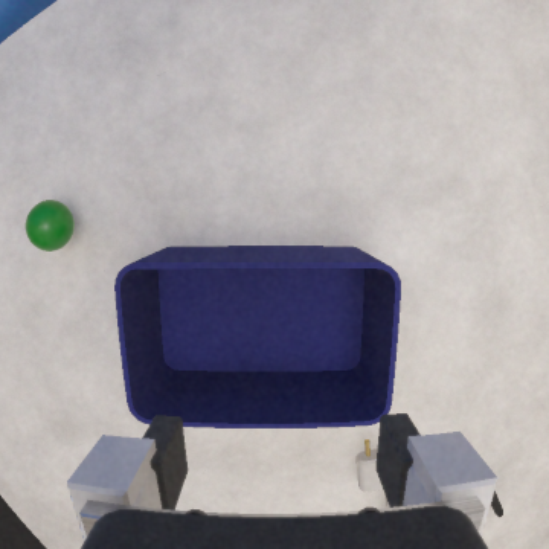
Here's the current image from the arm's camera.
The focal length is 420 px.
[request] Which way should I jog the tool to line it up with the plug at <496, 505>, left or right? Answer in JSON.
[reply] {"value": "right"}
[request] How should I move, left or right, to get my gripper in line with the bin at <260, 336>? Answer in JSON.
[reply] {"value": "left"}
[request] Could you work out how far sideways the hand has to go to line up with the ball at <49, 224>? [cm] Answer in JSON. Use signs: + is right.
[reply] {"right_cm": -16.7}
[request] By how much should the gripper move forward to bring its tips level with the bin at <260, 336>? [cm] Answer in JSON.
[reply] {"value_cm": 19.8}
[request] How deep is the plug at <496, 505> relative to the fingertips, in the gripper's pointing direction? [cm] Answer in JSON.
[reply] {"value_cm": 20.1}
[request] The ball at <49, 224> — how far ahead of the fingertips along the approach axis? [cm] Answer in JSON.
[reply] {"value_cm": 15.9}
